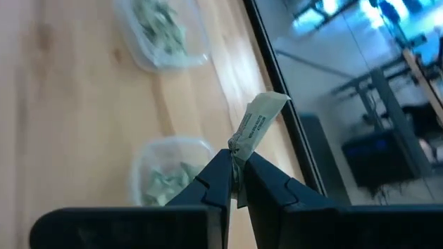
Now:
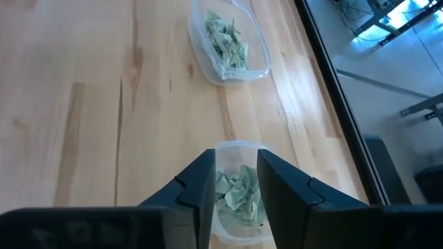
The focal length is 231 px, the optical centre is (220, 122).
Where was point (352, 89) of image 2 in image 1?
[291, 72]
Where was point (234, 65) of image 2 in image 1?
[169, 50]
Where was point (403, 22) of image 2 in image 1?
[335, 7]
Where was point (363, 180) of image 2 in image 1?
[299, 161]
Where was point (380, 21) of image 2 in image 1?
[316, 5]
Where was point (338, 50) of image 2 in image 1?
[279, 31]
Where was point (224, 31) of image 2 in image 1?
[156, 9]
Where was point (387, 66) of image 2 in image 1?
[322, 48]
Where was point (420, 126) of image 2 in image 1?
[346, 103]
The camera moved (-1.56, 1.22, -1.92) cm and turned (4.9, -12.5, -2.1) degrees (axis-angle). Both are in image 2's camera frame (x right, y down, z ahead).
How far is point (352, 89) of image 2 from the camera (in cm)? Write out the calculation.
In image 1: (291, 72)
Lens distortion: small
Corrected for the turn = (291, 72) rotated by (-4.9, 12.5, 2.1) degrees = (351, 92)
Disparity in y = 92 - 89 = 3 px, too small to triangulate
Depth by eye: about 227.2 cm
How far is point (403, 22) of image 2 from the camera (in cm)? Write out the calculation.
In image 1: (335, 7)
Lens distortion: small
Corrected for the turn = (335, 7) rotated by (-4.9, 12.5, 2.1) degrees = (405, 21)
Disparity in x = 405 - 403 = 2 px, too small to triangulate
Depth by eye: about 328.1 cm
